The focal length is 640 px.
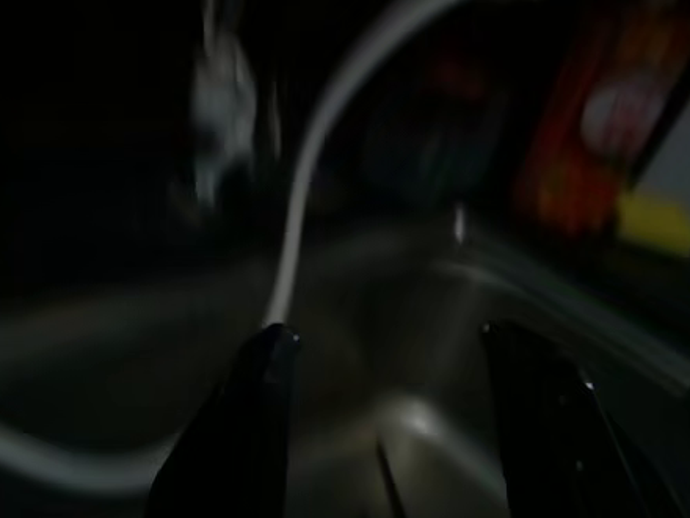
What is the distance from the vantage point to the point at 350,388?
1.796 feet

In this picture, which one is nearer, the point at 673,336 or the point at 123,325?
the point at 123,325

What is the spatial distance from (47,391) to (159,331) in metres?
0.073

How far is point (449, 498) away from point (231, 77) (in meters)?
0.393

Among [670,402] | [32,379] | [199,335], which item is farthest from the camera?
[670,402]

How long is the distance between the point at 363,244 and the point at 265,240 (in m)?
0.086

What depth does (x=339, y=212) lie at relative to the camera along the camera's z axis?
0.491 m

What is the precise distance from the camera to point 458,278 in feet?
1.846

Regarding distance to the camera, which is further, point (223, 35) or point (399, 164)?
point (399, 164)

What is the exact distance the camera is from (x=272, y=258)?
1.434ft

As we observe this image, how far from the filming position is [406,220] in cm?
53.0

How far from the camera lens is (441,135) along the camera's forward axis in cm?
56.9

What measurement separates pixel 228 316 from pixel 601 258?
330 millimetres

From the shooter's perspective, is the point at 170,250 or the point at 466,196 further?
the point at 466,196

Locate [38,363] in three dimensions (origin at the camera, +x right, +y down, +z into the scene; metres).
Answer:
(-0.165, 0.056, 0.341)

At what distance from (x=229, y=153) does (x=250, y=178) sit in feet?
0.078

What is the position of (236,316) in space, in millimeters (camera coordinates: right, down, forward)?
(-73, 38, 430)

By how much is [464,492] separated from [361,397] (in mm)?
123

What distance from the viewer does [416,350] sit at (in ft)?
1.858

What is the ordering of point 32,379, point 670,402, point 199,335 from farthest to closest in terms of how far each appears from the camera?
point 670,402
point 199,335
point 32,379

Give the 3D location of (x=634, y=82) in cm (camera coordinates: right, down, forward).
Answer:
(25.2, -15.4, 56.2)

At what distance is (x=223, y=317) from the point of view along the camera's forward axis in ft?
1.389

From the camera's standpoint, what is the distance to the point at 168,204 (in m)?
0.430
